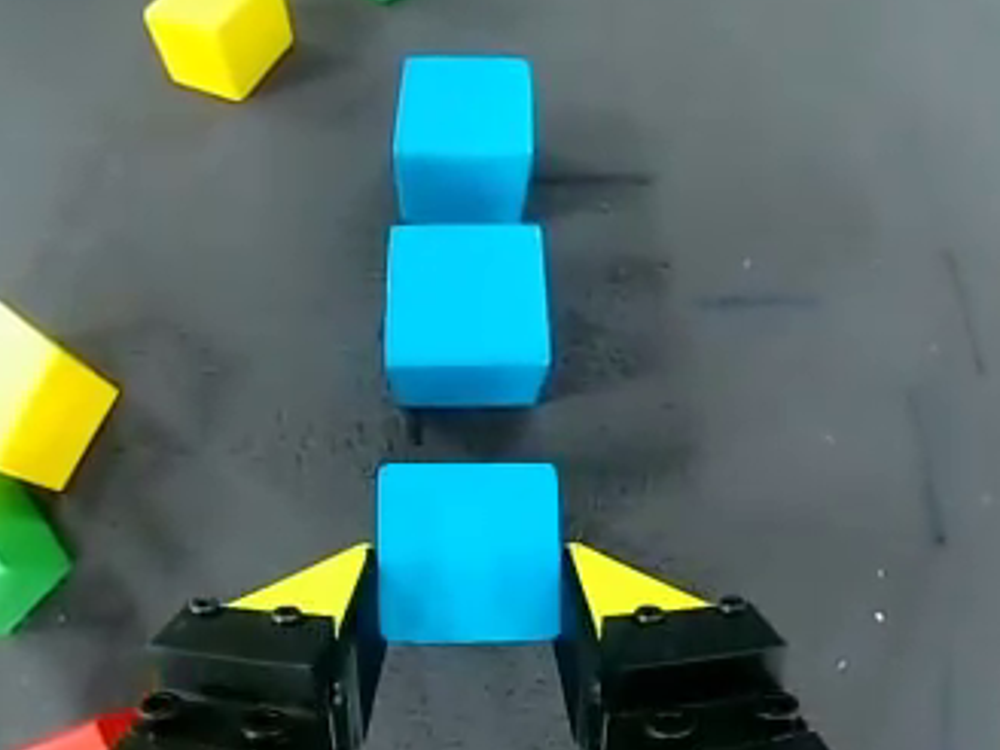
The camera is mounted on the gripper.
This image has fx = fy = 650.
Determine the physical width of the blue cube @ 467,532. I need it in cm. 3.0
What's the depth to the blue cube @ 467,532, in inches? 4.0
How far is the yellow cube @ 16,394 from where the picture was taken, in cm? 10.6
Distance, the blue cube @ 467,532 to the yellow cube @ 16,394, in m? 0.096
